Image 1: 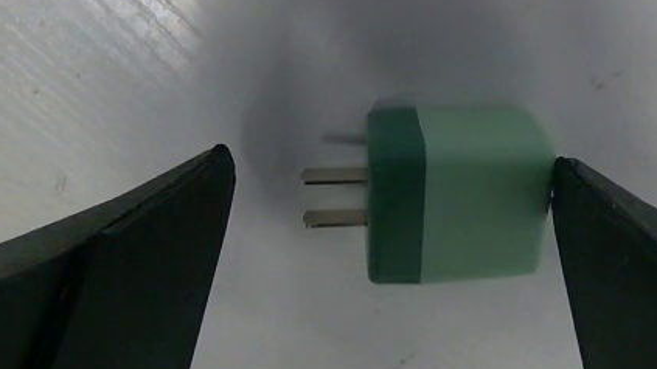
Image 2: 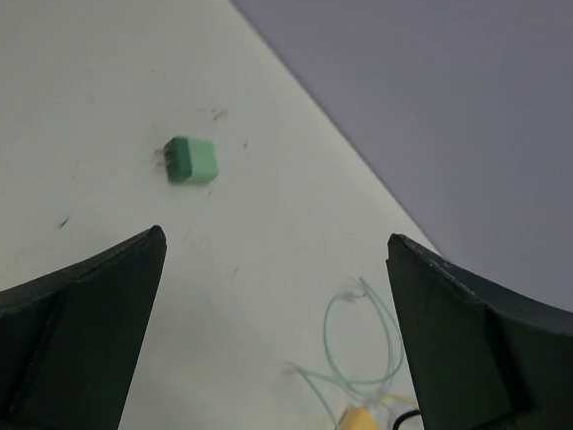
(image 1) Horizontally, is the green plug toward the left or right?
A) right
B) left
A
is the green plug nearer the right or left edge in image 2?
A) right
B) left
B
